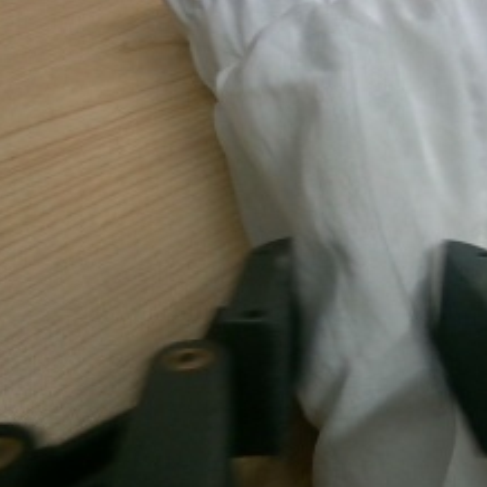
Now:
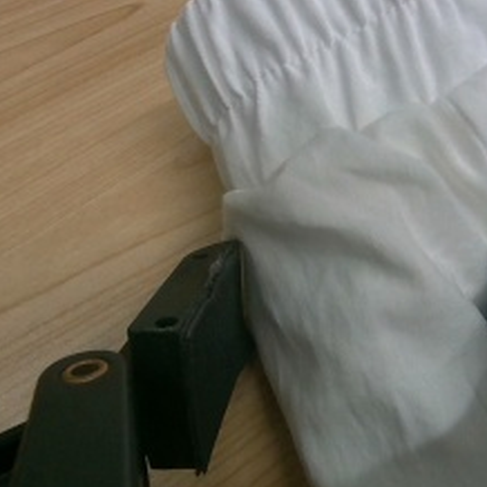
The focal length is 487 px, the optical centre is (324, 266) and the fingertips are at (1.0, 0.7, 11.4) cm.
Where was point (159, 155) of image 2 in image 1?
[108, 38]
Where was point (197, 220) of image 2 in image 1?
[143, 92]
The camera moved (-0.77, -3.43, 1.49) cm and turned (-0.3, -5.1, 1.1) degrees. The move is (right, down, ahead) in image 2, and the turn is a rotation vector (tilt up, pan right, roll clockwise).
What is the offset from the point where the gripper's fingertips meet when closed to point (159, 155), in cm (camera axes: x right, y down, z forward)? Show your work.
Match in image 1: (108, 38)
Lens distortion: small
With the camera's turn undone = (108, 38) rotated by (0.3, 5.1, -1.1) degrees = (153, 47)
Shift in y = 47 - 155 = -108 px
Pixels from centre = 47 - 266 = -219 px
Depth = (focal length × move down - pixels from centre × move ahead) / shift = (487 × (-3.43) - (-219) × 1.49) / (-108) = (-1670.41 - (-326.31)) / (-108) = -1344.1 / (-108) = 12.4 cm
Right of the camera = (x - centre x) × depth / focal length = (159 - 324) × 12.4 / 487 = -4.2 cm
Down from the camera = (y - centre y) × depth / focal length = (155 - 266) × 12.4 / 487 = -2.8 cm
Offset = (right, down, depth) - fingertips = (-4.2, -2.8, 12.4) - (1.0, 0.7, 11.4) = (-5.2, -3.5, 1.0) cm
Between the fingers? no
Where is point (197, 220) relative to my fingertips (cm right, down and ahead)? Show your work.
Match in image 1: (143, 92)
Lens distortion: small
With the camera's turn undone = (143, 92) rotated by (0.3, 5.1, -1.1) degrees = (187, 97)
Shift in y = 97 - 220 = -123 px
Pixels from centre = 97 - 266 = -169 px
Depth = (focal length × move down - pixels from centre × move ahead) / shift = (487 × (-3.43) - (-169) × 1.49) / (-123) = (-1670.41 - (-251.81)) / (-123) = -1418.6 / (-123) = 11.5 cm
Right of the camera = (x - centre x) × depth / focal length = (197 - 324) × 11.5 / 487 = -3.0 cm
Down from the camera = (y - centre y) × depth / focal length = (220 - 266) × 11.5 / 487 = -1.1 cm
Offset = (right, down, depth) - fingertips = (-3.0, -1.1, 11.5) - (1.0, 0.7, 11.4) = (-4.0, -1.8, 0.1) cm
Between the fingers? maybe
